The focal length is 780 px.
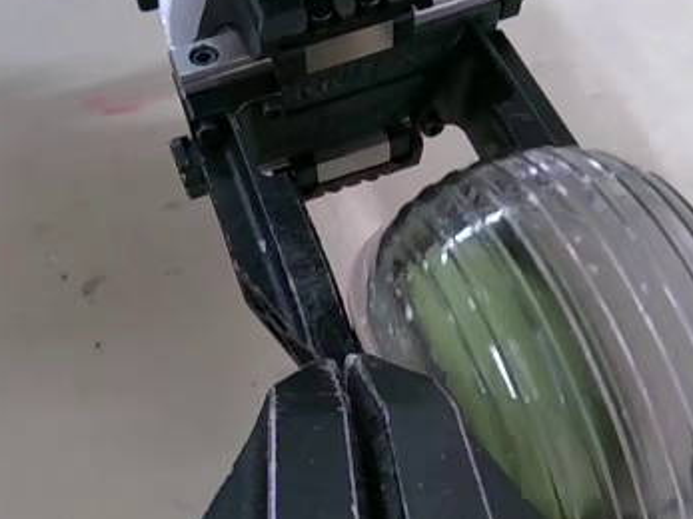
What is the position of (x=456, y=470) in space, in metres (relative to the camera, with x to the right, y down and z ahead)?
(0.010, 0.019, 0.069)

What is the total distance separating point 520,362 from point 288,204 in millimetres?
55

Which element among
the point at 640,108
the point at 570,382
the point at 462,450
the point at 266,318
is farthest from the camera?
the point at 640,108

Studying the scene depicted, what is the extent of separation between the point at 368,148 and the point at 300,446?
0.115 m

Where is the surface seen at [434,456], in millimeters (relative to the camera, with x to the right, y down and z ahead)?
(8, 18, 71)

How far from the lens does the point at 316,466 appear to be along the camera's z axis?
68 mm

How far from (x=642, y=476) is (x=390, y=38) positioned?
92mm

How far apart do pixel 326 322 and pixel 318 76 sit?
5.2 cm

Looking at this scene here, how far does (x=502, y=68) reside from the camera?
0.156 m

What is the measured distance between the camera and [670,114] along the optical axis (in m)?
0.279

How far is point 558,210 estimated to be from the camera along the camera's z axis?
0.106 meters

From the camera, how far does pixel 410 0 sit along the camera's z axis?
0.474 ft

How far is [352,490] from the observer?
0.067 meters

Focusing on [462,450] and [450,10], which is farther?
[450,10]

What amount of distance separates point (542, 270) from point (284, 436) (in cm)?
4.4

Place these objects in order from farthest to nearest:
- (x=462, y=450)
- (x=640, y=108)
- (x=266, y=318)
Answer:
(x=640, y=108)
(x=266, y=318)
(x=462, y=450)

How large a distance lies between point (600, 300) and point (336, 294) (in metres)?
0.044

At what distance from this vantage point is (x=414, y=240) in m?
0.116

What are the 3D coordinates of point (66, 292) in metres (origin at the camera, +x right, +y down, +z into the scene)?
(-0.091, 0.010, 0.246)

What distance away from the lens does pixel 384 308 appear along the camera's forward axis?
117 mm

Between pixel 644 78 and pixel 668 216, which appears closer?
pixel 668 216

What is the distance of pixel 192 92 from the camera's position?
0.142m

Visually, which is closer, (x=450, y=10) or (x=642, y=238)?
(x=642, y=238)
